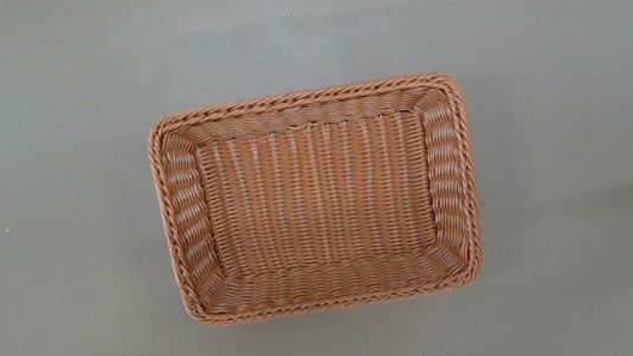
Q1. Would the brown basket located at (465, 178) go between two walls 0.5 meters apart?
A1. yes

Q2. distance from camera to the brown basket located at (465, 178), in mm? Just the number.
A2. 503

